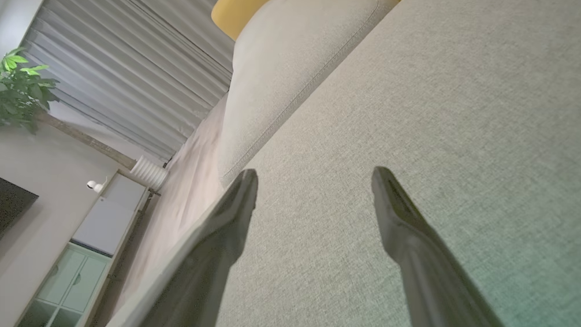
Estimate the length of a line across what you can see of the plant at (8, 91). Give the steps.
Physical size ≈ 70.1 cm
Endpoints: (6, 53), (10, 126)
Apparent size = √((10 - 6)² + (126 - 53)²) = 73 px
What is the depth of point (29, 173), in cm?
247.8
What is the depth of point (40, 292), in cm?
167.2
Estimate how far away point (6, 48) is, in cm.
297.6
